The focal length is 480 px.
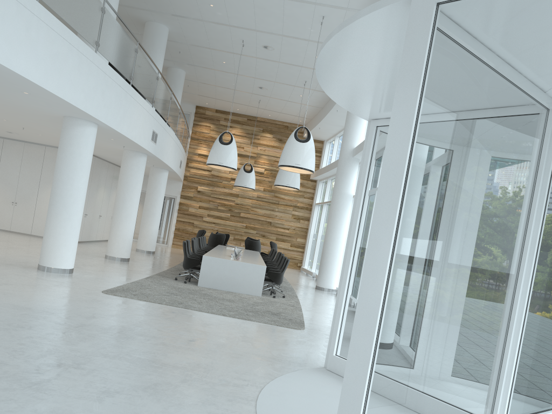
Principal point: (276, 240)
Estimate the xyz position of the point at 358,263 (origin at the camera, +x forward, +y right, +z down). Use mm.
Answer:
(5776, 993, 280)

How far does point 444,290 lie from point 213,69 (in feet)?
50.6

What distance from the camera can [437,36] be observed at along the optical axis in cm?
278

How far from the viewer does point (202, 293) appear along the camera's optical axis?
33.2 ft

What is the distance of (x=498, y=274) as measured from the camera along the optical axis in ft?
8.07

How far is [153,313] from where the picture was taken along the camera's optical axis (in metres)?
7.39

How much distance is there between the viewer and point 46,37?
708 cm

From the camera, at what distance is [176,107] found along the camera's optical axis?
15590mm

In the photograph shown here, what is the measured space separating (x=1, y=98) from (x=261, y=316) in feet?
20.5

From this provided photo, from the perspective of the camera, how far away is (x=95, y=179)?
17037 millimetres

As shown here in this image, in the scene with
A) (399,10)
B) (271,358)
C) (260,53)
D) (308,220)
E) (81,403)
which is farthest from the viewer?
(308,220)

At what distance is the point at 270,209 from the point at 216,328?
15480mm

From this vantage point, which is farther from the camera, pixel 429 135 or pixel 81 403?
pixel 81 403

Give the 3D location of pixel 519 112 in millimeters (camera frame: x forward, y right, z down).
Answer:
(2470, 1257, -657)

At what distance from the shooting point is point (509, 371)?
7.90 feet

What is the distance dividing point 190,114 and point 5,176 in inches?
351

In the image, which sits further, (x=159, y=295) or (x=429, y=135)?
(x=159, y=295)

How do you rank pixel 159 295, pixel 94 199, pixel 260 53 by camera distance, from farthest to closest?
pixel 94 199 → pixel 260 53 → pixel 159 295

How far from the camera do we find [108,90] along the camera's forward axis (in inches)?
371

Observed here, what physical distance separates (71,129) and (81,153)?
49 centimetres

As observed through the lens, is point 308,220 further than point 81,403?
Yes

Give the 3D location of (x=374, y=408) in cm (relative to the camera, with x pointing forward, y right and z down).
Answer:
(280, 58, 99)

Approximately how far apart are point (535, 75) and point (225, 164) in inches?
440
